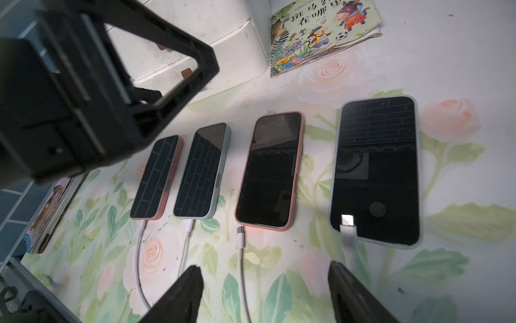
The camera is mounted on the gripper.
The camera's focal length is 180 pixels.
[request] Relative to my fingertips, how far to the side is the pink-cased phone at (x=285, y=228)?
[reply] right: 2.6 cm
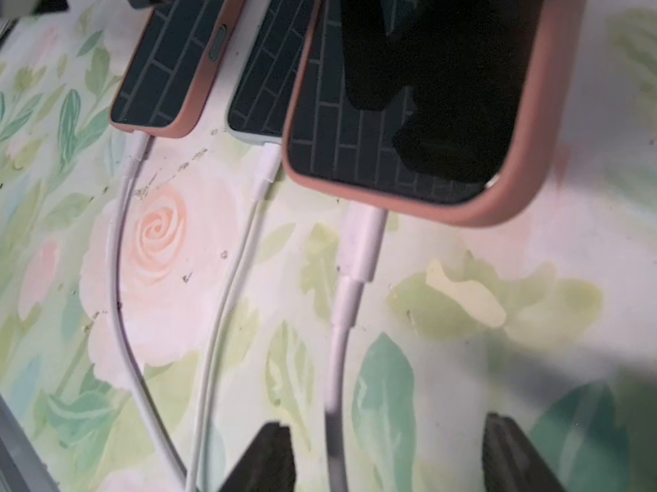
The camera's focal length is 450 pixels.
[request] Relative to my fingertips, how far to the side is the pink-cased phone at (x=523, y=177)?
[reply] right: 2.3 cm
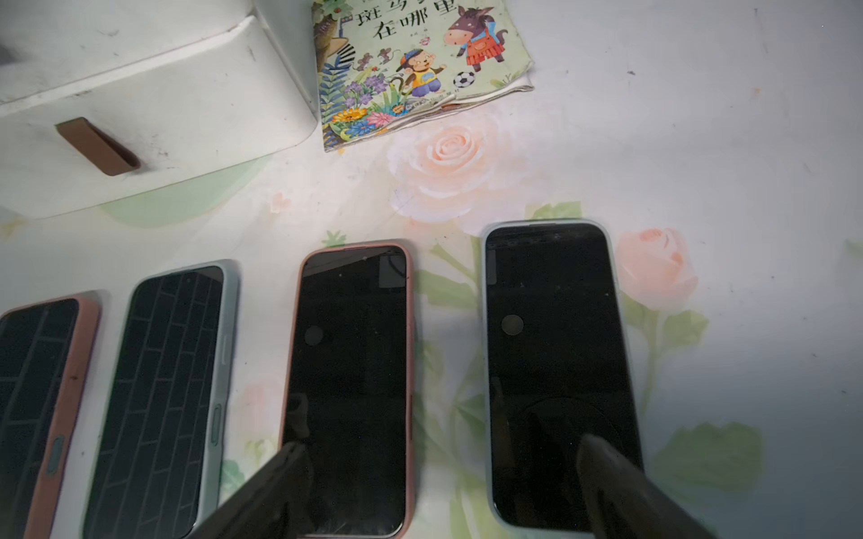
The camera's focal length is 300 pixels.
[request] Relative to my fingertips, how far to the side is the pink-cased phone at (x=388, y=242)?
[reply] left: 3.3 cm
